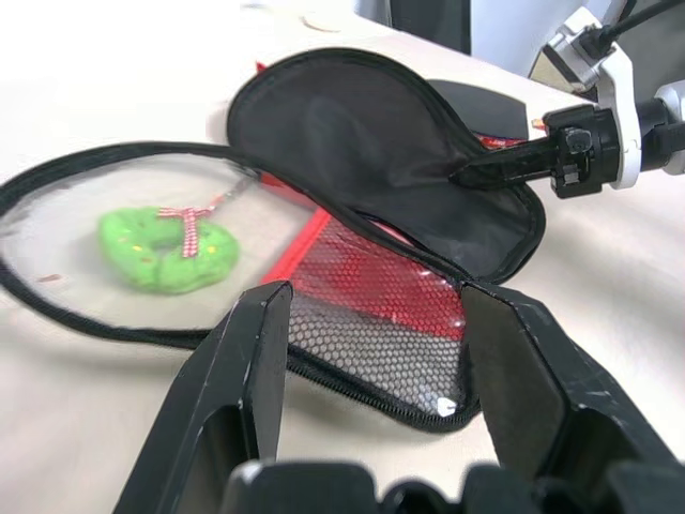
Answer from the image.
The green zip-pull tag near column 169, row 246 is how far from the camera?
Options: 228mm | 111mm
228mm
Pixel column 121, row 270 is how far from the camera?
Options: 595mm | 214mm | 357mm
214mm
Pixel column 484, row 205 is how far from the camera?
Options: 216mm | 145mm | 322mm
322mm
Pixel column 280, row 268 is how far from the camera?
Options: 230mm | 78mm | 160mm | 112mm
230mm
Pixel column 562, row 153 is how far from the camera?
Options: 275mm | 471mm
275mm
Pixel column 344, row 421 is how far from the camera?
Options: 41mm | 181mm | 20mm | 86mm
181mm
